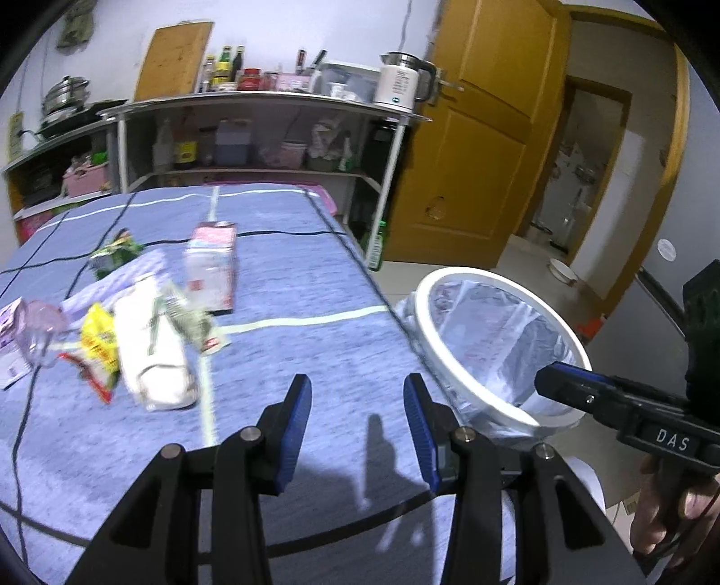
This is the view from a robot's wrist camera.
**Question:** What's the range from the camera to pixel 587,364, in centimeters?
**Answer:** Looks like 24.5 cm.

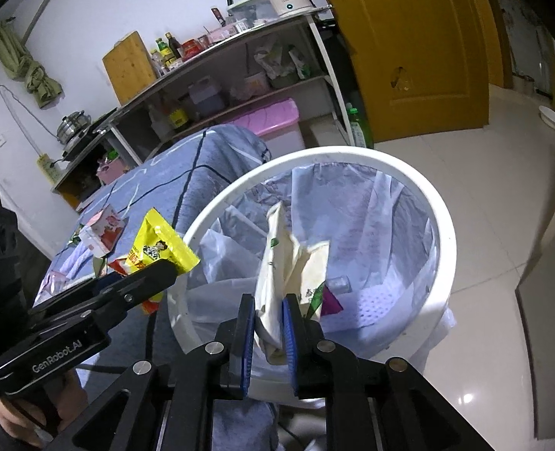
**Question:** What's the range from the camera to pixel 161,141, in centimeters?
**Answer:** Looks like 122.6 cm.

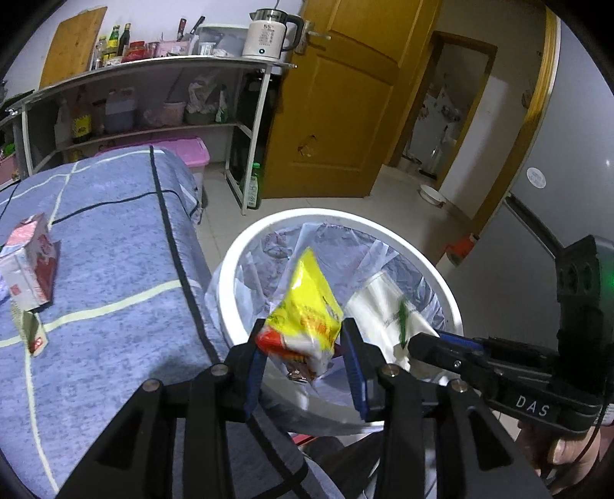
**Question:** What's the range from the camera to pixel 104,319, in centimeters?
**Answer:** Looks like 12.0 cm.

